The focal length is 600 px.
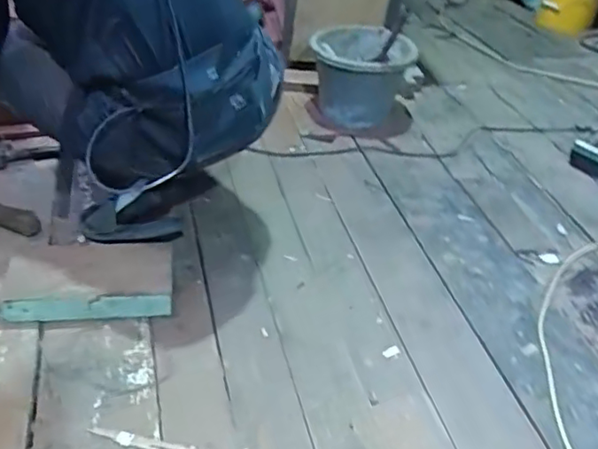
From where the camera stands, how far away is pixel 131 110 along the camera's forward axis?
0.88 m

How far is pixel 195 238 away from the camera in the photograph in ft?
3.82

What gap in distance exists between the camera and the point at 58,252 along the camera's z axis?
1072 millimetres

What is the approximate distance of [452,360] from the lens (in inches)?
40.17

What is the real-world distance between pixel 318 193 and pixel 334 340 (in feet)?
1.48

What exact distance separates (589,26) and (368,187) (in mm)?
1660

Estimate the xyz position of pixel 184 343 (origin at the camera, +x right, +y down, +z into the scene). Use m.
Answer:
(-0.193, 0.201, 1.004)

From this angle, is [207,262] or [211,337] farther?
[207,262]

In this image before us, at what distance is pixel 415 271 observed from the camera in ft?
3.85

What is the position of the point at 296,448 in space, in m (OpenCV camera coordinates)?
(-0.004, 0.314, 0.843)

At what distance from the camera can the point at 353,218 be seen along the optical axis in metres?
1.30

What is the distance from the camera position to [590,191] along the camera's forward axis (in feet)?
4.82

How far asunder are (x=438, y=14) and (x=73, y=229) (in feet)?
6.41

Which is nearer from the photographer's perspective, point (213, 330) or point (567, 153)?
point (213, 330)

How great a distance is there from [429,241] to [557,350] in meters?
0.33

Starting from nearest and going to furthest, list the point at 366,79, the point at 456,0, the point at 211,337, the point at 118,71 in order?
the point at 118,71 → the point at 211,337 → the point at 366,79 → the point at 456,0

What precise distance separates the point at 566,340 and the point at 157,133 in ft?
2.60

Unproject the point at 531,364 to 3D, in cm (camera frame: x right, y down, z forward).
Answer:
(38.8, 23.3, 102.1)

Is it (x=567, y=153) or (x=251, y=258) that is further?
(x=567, y=153)

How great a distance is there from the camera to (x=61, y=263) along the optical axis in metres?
1.06

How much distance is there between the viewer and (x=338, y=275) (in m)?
1.16

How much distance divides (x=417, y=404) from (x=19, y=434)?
58.5cm

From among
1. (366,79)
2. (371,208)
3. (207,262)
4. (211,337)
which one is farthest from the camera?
(366,79)
